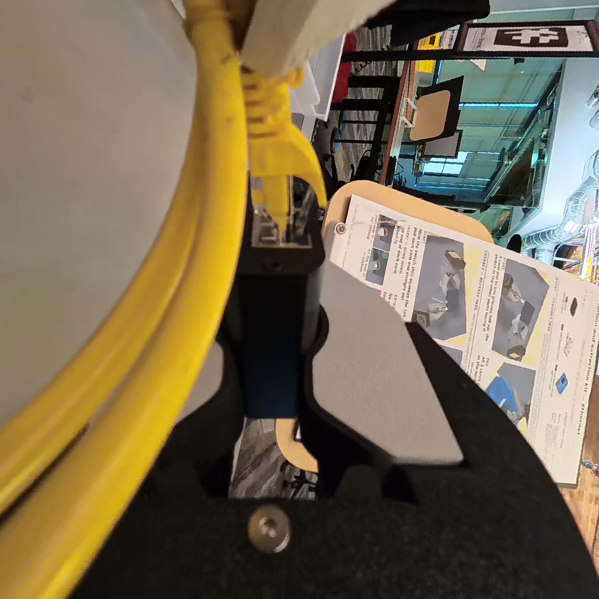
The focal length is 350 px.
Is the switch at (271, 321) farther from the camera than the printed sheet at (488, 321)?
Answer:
No.
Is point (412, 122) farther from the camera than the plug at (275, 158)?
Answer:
Yes.
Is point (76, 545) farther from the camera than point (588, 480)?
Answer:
No.
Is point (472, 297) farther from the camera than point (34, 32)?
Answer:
Yes.
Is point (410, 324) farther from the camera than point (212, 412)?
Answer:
Yes.
